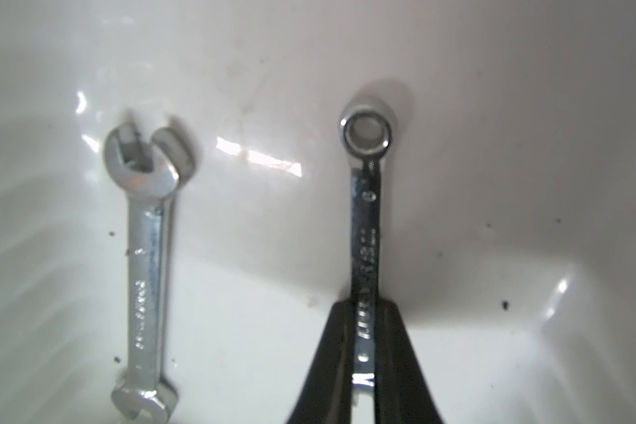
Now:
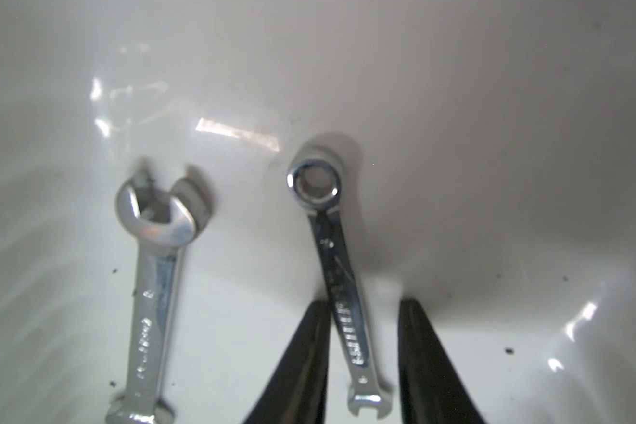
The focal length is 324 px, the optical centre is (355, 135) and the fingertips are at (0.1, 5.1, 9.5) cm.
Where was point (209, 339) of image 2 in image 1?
[205, 307]
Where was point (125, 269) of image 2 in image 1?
[118, 229]
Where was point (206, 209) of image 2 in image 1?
[188, 160]
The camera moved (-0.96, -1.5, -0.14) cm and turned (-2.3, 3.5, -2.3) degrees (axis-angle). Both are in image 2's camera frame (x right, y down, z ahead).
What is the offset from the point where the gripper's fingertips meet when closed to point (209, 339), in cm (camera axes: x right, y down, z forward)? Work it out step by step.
Match in image 1: (205, 307)
Lens distortion: small
With the camera's turn undone = (205, 307) rotated by (2.3, -3.5, 2.3) degrees = (177, 289)
Parallax in y = 289 − 339 = -50 px
Pixels from centre = 289 − 135 = 154 px
Depth = (focal length × move down − pixels from centre × move ahead) ÷ parallax = (324 × (-1.5) − 154 × (-0.14)) ÷ (-50) = (-486 − (-21.56)) ÷ (-50) = -464.44 ÷ (-50) = 9.3 cm
Right of the camera ≈ -4.2 cm
Down from the camera ≈ 5.5 cm
Offset = (right, down, depth) − fingertips = (-4.2, 5.5, 9.3) − (0.1, 5.1, 9.5) = (-4.3, 0.4, -0.2) cm
Is that point where the fingertips would close? maybe
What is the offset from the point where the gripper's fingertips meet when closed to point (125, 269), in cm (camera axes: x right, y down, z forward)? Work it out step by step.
Match in image 1: (118, 229)
Lens distortion: small
With the camera's turn undone = (118, 229) rotated by (2.3, -3.5, 2.3) degrees = (85, 209)
Parallax in y = 209 − 269 = -60 px
Pixels from centre = 209 − 135 = 74 px
Depth = (focal length × move down − pixels from centre × move ahead) ÷ parallax = (324 × (-1.5) − 74 × (-0.14)) ÷ (-60) = (-486 − (-10.36)) ÷ (-60) = -475.64 ÷ (-60) = 7.9 cm
Right of the camera ≈ -5.7 cm
Down from the camera ≈ 3.1 cm
Offset = (right, down, depth) − fingertips = (-5.7, 3.1, 7.9) − (0.1, 5.1, 9.5) = (-5.8, -2.0, -1.6) cm
Is that point where the fingertips would close? no
